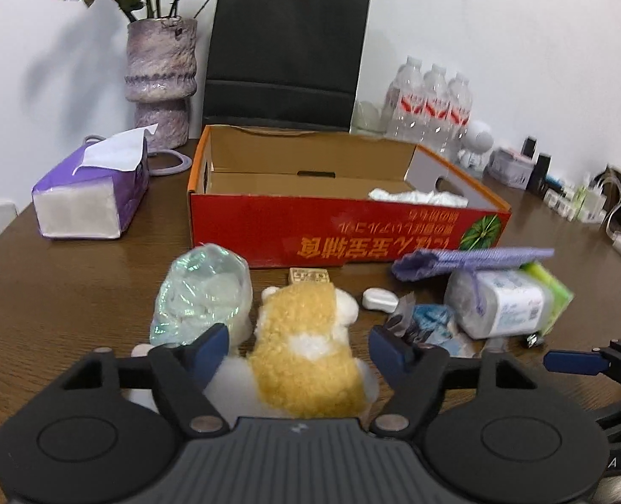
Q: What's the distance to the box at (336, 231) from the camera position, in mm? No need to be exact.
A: About 257 mm.
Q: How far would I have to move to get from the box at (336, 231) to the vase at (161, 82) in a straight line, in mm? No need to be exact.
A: About 397 mm.
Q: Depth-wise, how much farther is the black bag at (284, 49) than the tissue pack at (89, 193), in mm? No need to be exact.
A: About 203 mm.
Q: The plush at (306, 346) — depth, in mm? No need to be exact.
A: About 131 mm.
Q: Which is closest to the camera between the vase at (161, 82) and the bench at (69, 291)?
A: The bench.
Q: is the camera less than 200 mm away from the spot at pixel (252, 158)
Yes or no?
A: No.
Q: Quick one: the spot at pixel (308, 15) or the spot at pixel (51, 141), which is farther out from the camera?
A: The spot at pixel (51, 141).
